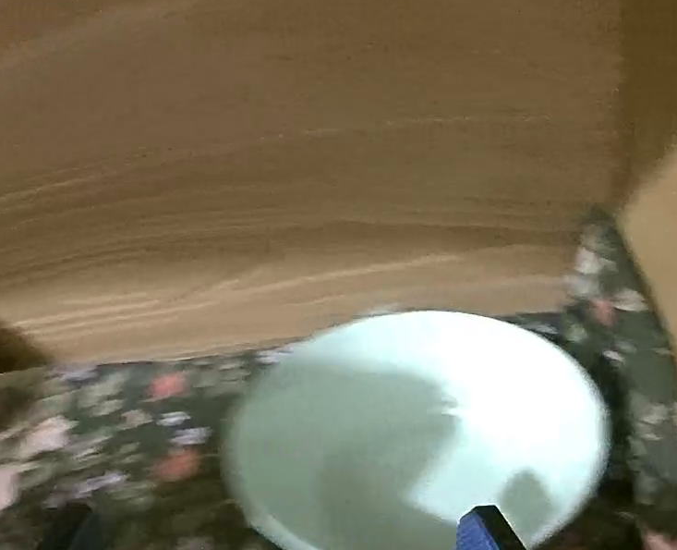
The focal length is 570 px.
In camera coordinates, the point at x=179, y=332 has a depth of 33 centimeters.
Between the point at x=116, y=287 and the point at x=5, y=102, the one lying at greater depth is the point at x=116, y=287.
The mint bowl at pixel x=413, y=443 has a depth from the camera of 26 centimeters.
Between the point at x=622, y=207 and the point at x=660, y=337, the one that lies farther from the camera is the point at x=622, y=207.
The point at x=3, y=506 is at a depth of 25 centimeters.
